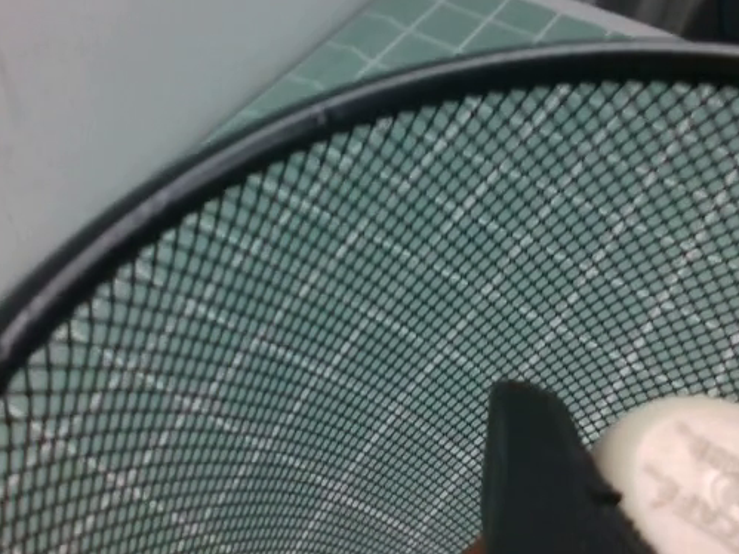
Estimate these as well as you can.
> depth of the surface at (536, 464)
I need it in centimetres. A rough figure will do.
About 9 centimetres.
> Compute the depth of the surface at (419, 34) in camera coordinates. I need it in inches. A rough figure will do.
About 24 inches.
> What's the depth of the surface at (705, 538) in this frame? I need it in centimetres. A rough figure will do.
About 10 centimetres.
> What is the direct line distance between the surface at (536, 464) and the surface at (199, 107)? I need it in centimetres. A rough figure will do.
About 44 centimetres.
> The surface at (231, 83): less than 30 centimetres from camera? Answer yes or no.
No.
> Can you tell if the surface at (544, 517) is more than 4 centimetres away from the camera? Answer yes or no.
Yes.
